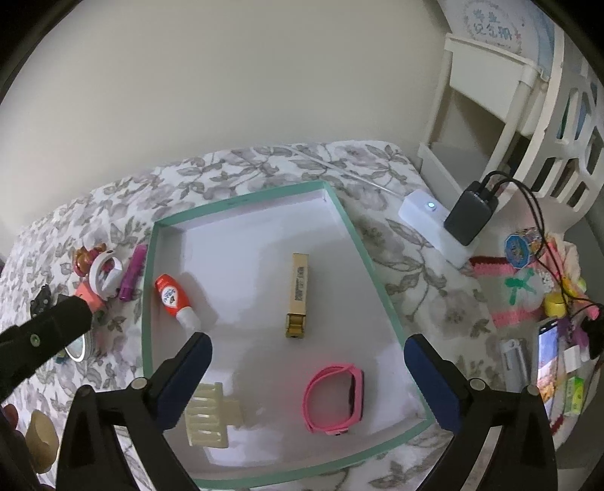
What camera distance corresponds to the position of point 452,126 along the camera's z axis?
0.389 metres

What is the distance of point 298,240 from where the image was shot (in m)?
0.266

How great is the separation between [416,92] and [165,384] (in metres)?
0.542

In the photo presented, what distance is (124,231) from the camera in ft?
0.913

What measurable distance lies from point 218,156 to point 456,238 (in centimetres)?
40.4

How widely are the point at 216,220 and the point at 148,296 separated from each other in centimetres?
13.1

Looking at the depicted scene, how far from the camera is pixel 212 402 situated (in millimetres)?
133

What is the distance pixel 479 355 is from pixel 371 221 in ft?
0.699

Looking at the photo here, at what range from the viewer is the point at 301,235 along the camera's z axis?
10.63 inches

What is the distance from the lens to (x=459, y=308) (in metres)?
0.222

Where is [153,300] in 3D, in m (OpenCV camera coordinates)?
(-0.162, 0.036, 0.208)

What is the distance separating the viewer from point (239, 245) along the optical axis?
0.262 meters

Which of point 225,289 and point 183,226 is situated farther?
point 183,226

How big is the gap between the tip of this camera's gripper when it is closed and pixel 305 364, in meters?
0.082

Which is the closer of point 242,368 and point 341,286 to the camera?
point 242,368

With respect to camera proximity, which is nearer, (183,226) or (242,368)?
(242,368)

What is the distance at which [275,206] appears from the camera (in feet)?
0.959

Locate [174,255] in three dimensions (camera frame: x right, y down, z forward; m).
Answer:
(-0.161, -0.013, 0.254)

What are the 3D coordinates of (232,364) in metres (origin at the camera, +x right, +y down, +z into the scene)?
(-0.067, 0.089, 0.192)

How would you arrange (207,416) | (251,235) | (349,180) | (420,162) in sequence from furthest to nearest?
1. (420,162)
2. (349,180)
3. (251,235)
4. (207,416)

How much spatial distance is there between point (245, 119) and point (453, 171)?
51.1 centimetres

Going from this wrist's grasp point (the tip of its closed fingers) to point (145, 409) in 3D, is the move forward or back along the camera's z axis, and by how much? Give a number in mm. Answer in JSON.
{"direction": "back", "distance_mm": 80}

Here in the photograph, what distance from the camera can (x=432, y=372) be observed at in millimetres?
75

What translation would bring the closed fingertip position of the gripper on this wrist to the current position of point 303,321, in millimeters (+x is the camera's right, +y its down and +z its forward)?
(-3, 10, 65)

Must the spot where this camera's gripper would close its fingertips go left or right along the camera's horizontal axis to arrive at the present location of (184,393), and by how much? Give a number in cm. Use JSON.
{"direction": "left", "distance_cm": 5.0}

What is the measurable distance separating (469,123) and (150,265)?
67.6cm

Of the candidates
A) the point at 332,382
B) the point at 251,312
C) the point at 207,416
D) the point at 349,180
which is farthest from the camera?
the point at 349,180
